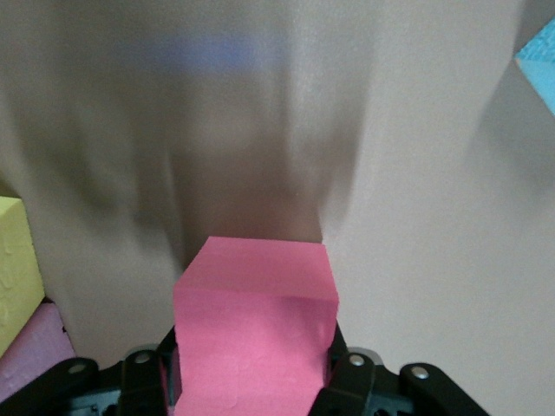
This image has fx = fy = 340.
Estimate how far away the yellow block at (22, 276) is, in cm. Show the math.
Real size ≈ 6.2 cm
Edges: (22, 201), (22, 328)
Size in the image = 328 − 201 = 127 px
Depth = focal length × real size / size in the image = 340 × 6.2 / 127 = 16.6 cm
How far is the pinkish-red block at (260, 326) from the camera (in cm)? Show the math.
Real size ≈ 5.7 cm
Edges: (175, 326), (335, 326)
Size in the image = 335 − 175 = 160 px
Depth = focal length × real size / size in the image = 340 × 5.7 / 160 = 12.1 cm
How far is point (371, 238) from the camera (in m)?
0.176
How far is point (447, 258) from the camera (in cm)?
18.7
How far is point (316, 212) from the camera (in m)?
0.167
